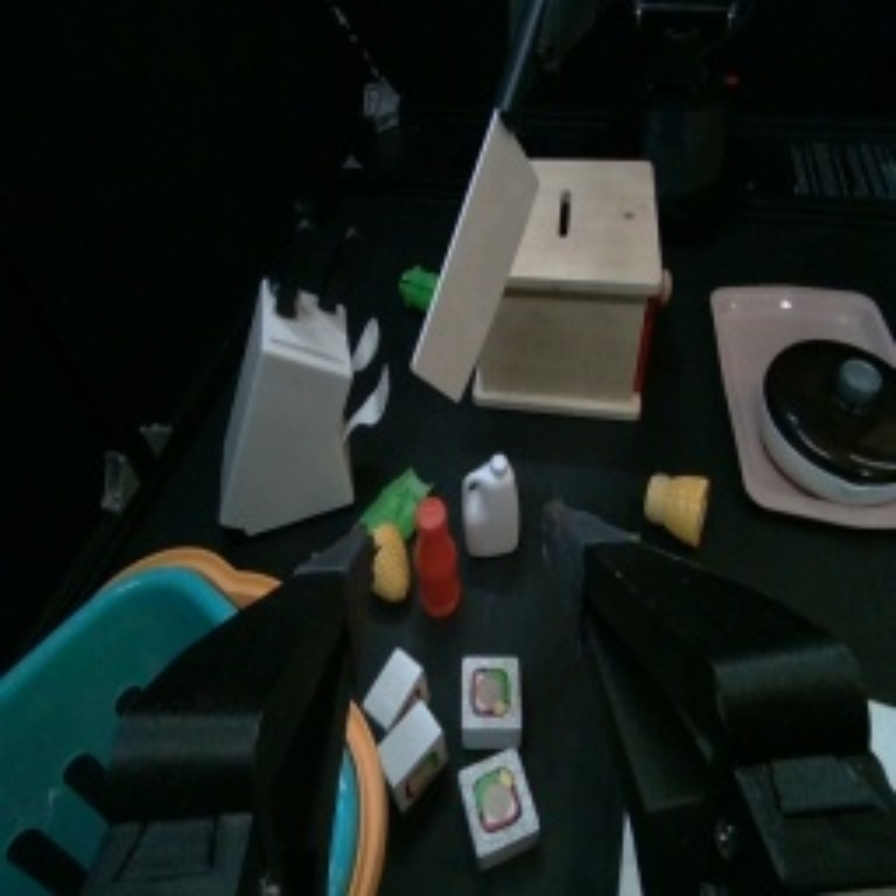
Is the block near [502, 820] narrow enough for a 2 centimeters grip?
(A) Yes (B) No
B
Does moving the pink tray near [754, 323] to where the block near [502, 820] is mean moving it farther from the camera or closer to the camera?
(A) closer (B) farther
A
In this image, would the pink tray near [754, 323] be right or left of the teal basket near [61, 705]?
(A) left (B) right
B
